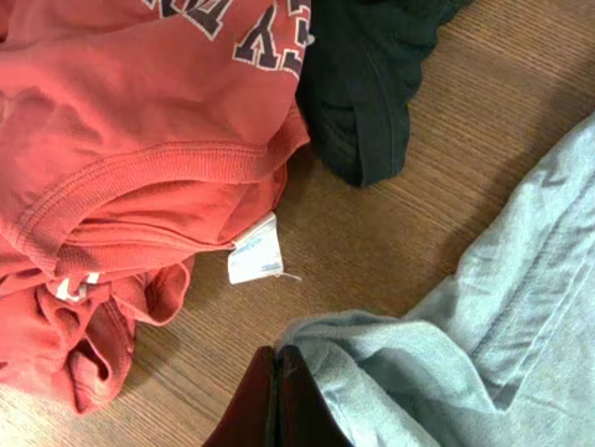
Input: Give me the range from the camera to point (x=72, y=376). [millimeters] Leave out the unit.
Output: 226
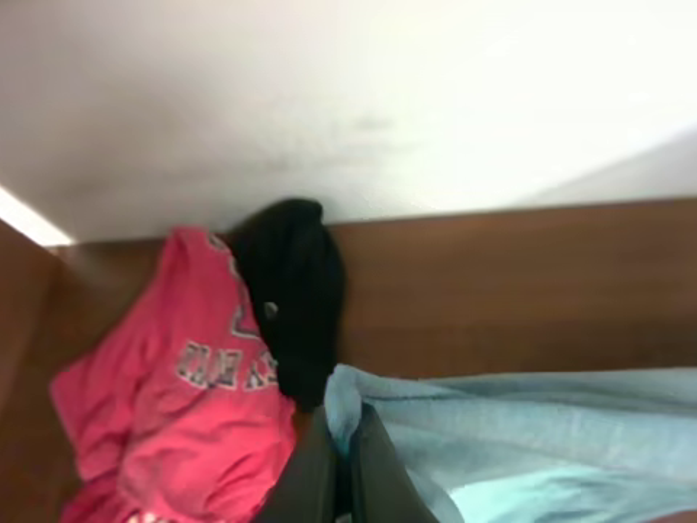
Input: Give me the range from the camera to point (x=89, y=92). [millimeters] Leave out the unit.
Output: 463
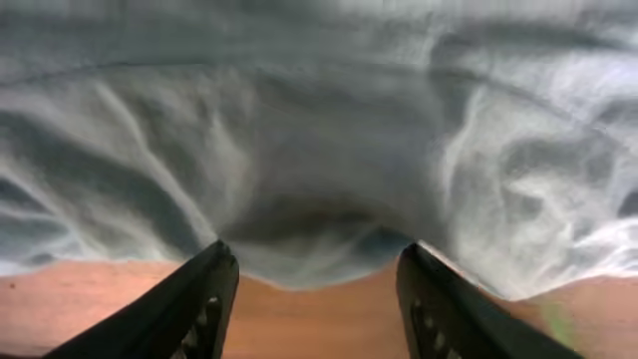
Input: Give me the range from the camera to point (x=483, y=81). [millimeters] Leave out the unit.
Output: 72
